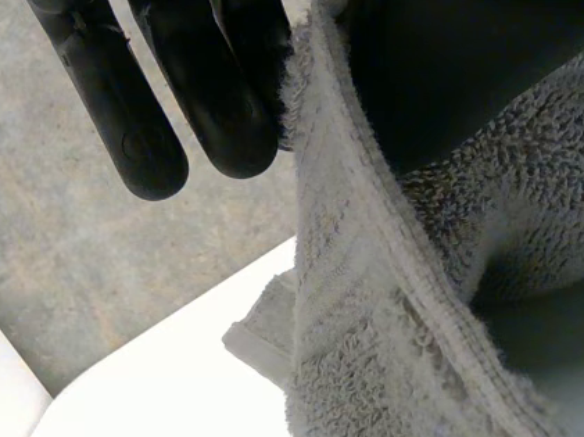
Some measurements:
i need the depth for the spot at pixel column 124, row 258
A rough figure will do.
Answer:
0.62 m
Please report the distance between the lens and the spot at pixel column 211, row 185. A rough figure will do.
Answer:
0.62 m
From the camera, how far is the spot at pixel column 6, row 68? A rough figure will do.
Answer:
0.57 m
